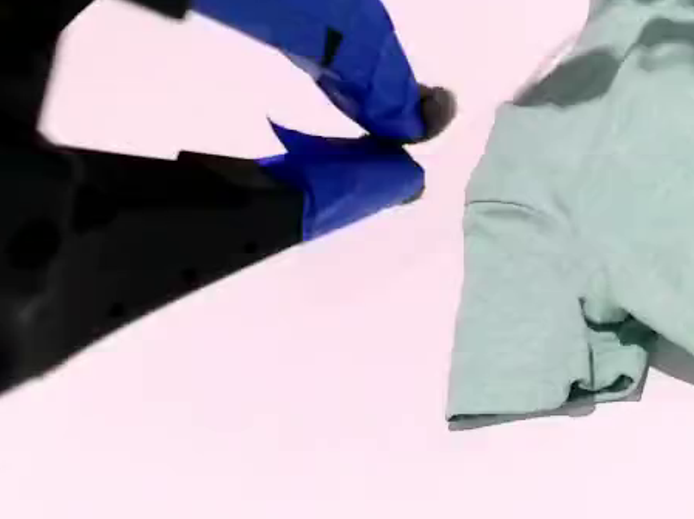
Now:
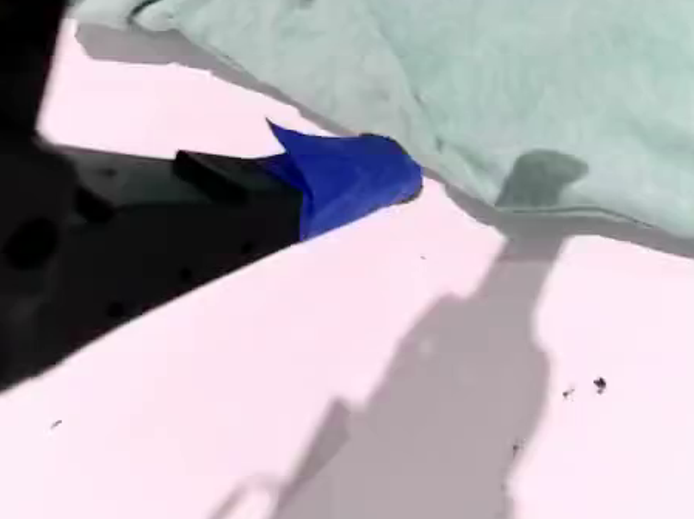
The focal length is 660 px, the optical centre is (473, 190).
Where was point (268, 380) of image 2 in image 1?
out of view
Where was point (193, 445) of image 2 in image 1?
out of view
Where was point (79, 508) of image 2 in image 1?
out of view
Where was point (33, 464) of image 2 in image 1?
out of view
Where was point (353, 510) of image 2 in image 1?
out of view
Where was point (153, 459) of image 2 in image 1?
out of view
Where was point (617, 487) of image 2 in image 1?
out of view
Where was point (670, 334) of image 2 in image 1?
out of view
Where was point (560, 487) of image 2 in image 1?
out of view
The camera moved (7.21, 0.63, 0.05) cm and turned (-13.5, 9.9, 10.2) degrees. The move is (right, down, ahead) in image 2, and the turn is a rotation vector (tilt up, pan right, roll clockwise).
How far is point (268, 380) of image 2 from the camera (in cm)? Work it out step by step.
Same point in image 1: out of view, so can't triangulate
Depth by eye ≈ 17.8 cm
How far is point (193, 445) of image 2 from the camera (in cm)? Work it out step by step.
Same point in image 1: out of view, so can't triangulate
Depth by eye ≈ 18.2 cm
